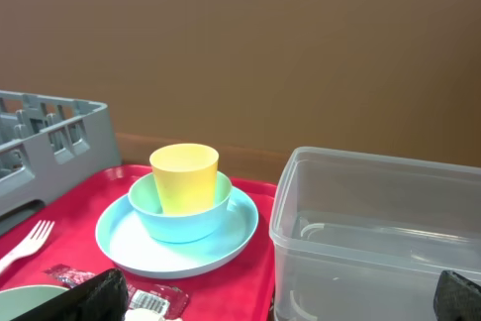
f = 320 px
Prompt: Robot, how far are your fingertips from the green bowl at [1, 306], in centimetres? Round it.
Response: ~26 cm

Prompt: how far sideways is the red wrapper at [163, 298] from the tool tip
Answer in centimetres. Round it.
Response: 11 cm to the left

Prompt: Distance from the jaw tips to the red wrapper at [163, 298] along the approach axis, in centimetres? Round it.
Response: ~14 cm

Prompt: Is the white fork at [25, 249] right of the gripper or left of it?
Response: Left

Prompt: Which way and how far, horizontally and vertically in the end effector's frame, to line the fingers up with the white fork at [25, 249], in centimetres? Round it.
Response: 27 cm to the left; 15 cm down

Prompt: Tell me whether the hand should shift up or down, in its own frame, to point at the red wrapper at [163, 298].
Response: Down

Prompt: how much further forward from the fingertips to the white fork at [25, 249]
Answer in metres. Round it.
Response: ~0.20 m

